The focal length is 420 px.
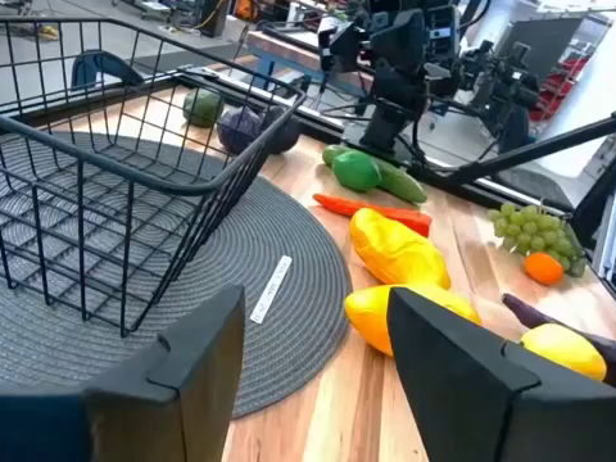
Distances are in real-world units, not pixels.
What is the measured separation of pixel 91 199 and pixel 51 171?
0.05 meters

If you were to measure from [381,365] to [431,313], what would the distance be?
230mm

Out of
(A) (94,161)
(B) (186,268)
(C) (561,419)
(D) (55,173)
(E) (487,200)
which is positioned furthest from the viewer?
(E) (487,200)

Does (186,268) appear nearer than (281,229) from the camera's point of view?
Yes

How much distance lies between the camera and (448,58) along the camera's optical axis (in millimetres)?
561

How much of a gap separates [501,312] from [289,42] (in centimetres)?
159.0

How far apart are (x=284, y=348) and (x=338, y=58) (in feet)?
1.63

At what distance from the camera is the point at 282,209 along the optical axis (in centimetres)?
44.6

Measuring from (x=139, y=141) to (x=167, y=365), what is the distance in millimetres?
463

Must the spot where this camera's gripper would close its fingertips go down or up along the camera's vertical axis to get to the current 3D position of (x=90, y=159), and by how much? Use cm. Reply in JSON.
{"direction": "up", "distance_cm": 4.8}

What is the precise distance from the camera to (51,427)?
0.03m

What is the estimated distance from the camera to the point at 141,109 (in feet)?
1.86

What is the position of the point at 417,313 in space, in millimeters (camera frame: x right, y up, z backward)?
(23, -17, -88)

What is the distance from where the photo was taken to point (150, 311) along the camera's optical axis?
0.27 metres

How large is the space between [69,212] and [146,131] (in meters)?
0.22

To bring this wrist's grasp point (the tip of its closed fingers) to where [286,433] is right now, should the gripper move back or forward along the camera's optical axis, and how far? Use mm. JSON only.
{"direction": "forward", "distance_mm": 120}

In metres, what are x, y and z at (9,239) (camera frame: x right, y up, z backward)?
(-0.206, -0.006, -0.275)

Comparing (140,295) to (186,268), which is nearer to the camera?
(140,295)

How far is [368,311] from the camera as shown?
301 mm

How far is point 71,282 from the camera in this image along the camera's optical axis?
0.863 ft

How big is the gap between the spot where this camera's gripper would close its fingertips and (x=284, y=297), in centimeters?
22.1

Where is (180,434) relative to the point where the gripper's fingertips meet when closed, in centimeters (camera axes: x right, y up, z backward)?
(-2.2, -0.9, 5.2)

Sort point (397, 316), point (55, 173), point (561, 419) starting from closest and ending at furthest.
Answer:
point (561, 419) → point (397, 316) → point (55, 173)

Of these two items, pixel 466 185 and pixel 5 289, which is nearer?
pixel 5 289

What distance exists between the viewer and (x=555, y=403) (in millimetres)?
53

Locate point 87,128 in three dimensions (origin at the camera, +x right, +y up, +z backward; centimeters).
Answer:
(-25.5, 11.8, -46.7)

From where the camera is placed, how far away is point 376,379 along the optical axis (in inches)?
11.36
